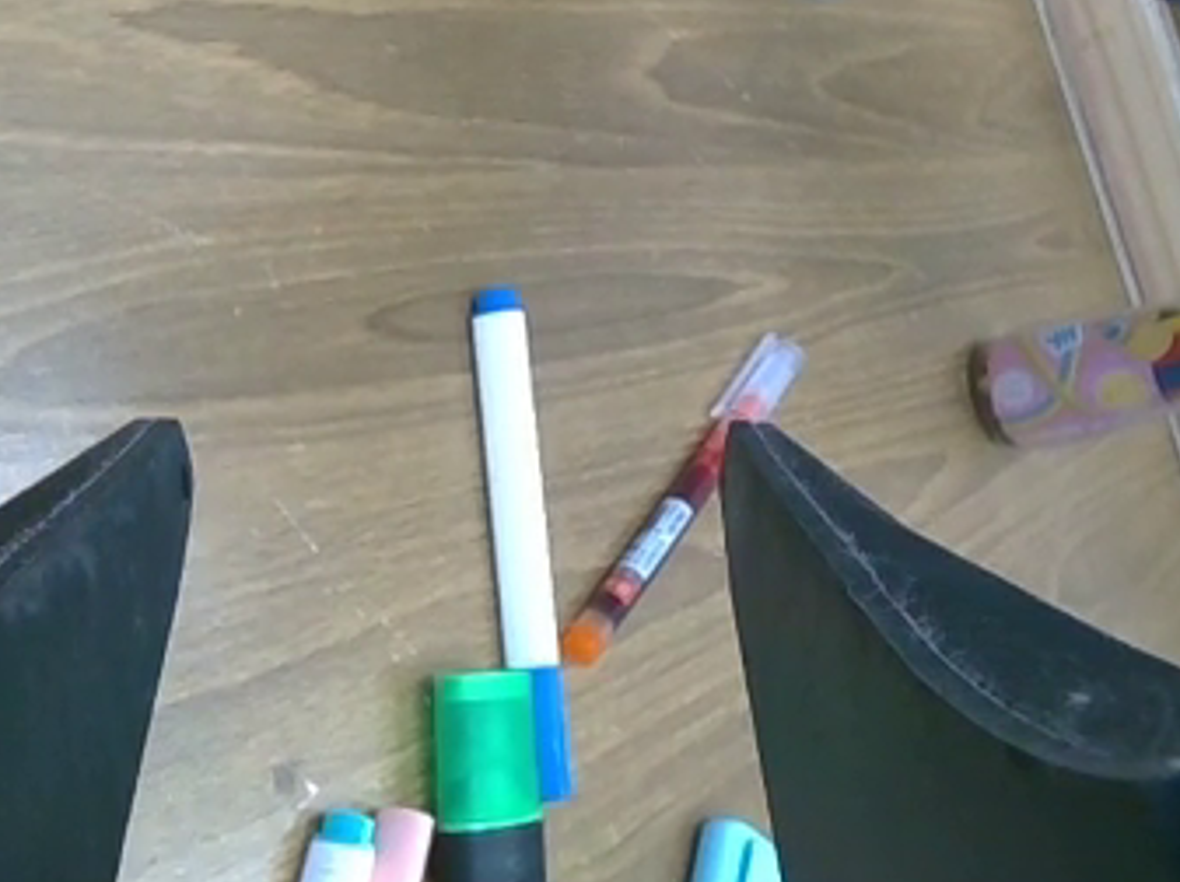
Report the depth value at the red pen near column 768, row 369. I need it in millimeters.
426

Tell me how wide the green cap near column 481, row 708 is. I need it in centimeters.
2.2

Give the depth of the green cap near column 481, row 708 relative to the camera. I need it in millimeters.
297

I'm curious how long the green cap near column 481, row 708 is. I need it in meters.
0.032

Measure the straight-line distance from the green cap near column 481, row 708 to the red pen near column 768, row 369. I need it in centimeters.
16.8

